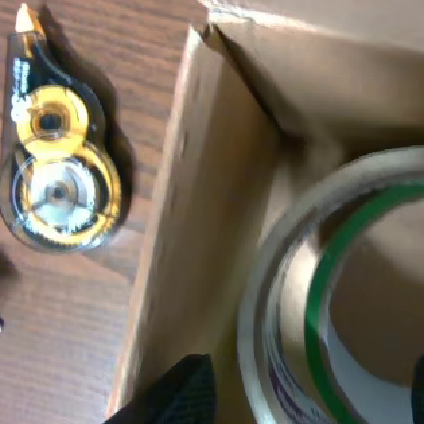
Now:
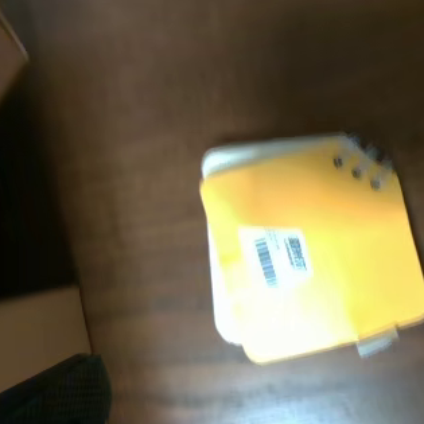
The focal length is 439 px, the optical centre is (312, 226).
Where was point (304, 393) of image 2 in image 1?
out of view
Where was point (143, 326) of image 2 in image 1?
out of view
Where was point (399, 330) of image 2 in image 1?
out of view
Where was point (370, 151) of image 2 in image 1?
out of view
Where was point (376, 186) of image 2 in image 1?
out of view
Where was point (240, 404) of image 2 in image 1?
out of view
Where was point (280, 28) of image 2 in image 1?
out of view
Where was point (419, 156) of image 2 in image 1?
out of view
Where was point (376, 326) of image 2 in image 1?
out of view
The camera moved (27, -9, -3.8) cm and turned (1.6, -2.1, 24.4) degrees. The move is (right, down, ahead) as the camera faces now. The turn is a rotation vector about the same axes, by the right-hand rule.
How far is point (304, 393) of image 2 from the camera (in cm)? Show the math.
In image 1: out of view, so can't triangulate
Estimated depth: about 19.6 cm
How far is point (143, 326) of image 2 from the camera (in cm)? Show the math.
In image 1: out of view, so can't triangulate
Estimated depth: about 20.0 cm
